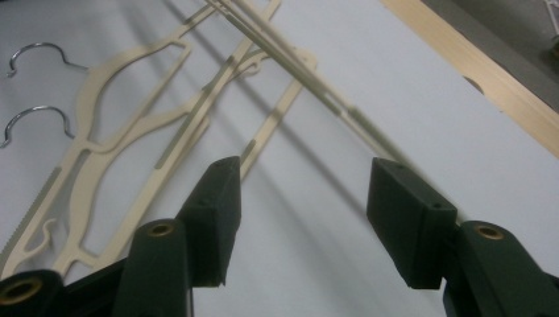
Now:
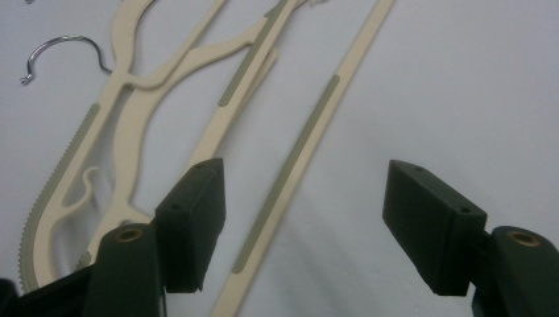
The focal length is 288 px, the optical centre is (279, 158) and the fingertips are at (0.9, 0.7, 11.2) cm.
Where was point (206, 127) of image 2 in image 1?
[143, 186]
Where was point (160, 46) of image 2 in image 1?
[114, 116]
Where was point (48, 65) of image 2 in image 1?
[22, 131]
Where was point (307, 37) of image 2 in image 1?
[235, 107]
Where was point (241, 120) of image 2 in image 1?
[172, 180]
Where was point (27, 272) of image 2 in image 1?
out of view
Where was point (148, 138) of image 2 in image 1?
[98, 193]
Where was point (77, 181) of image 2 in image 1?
[37, 231]
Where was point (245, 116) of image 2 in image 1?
[175, 177]
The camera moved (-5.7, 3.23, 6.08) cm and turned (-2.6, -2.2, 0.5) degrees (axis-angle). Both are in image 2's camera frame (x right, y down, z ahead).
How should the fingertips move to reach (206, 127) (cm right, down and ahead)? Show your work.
Same point in image 1: (143, 186)
Lens distortion: small
Corrected for the turn = (143, 186) rotated by (2.6, 2.2, -0.5) degrees = (157, 174)
Parallax in x = 157 - 206 = -49 px
Pixels from centre = 157 - 279 = -122 px
Depth = (focal length × move right - pixels from centre × move ahead) / parallax = (288 × (-5.7) - (-122) × 6.08) / (-49) = (-1641.6 - (-741.76)) / (-49) = -899.84 / (-49) = 18.4 cm
Right of the camera = (x - centre x) × depth / focal length = (206 - 279) × 18.4 / 288 = -4.7 cm
Down from the camera = (y - centre y) × depth / focal length = (127 - 158) × 18.4 / 288 = -2.0 cm
Offset = (right, down, depth) - fingertips = (-4.7, -2.0, 18.4) - (0.9, 0.7, 11.2) = (-5.6, -2.7, 7.2) cm
Would the fingertips close on that exact spot? no
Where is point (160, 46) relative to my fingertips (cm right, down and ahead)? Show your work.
Same point in image 1: (114, 116)
Lens distortion: small
Corrected for the turn = (114, 116) rotated by (2.6, 2.2, -0.5) degrees = (127, 105)
Parallax in y = 105 - 46 = 59 px
Pixels from centre = 105 - 158 = -53 px
Depth = (focal length × move down - pixels from centre × move ahead) / parallax = (288 × 3.23 - (-53) × 6.08) / 59 = (930.24 - (-322.24)) / 59 = 1252.48 / 59 = 21.2 cm
Right of the camera = (x - centre x) × depth / focal length = (160 - 279) × 21.2 / 288 = -8.8 cm
Down from the camera = (y - centre y) × depth / focal length = (46 - 158) × 21.2 / 288 = -8.2 cm
Offset = (right, down, depth) - fingertips = (-8.8, -8.2, 21.2) - (0.9, 0.7, 11.2) = (-9.7, -8.9, 10.0) cm
Would the fingertips close on that exact spot? no
